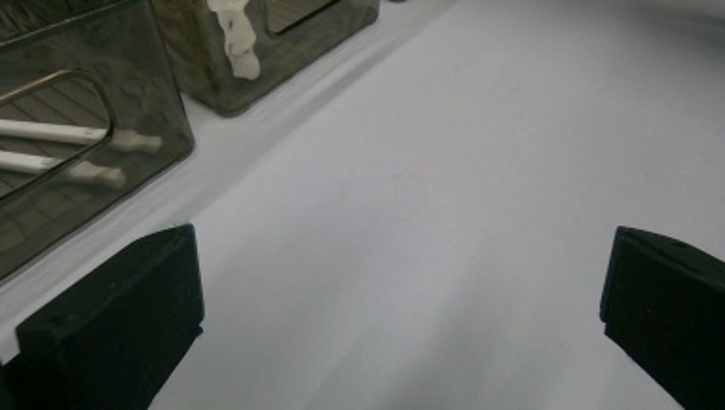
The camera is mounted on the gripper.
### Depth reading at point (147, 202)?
18 centimetres

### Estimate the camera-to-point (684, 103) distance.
26 centimetres

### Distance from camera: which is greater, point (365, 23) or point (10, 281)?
point (365, 23)

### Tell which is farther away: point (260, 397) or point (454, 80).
point (454, 80)

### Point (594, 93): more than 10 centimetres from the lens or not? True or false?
true

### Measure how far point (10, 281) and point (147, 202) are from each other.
6 centimetres

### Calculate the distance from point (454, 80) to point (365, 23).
8 centimetres

